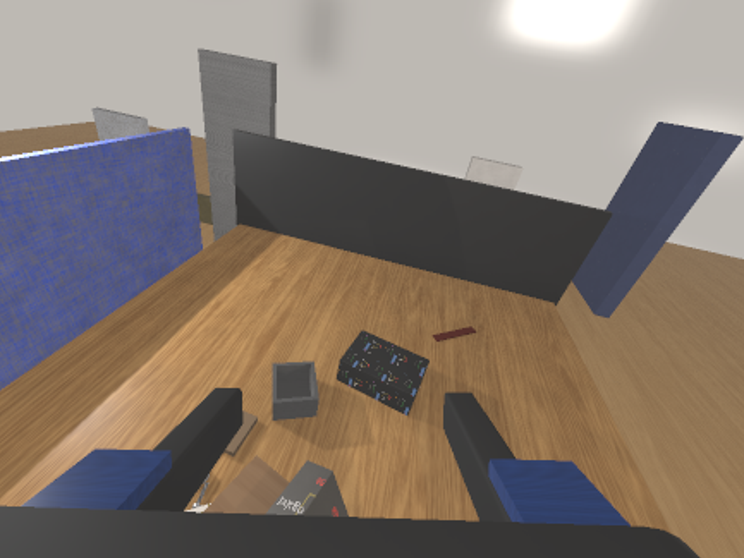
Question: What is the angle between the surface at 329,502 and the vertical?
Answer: 27 degrees

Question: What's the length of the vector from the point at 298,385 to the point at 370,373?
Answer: 135 millimetres

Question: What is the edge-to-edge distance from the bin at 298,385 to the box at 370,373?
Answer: 46 millimetres

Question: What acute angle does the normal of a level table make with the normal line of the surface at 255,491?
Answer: 0 degrees

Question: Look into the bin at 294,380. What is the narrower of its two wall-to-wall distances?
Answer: 61 millimetres

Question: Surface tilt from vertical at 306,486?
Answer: 63 degrees

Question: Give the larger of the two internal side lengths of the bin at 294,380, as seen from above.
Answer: 68 millimetres

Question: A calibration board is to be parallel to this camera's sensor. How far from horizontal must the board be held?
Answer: 58 degrees

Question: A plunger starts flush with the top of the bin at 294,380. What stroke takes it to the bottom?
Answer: 41 millimetres

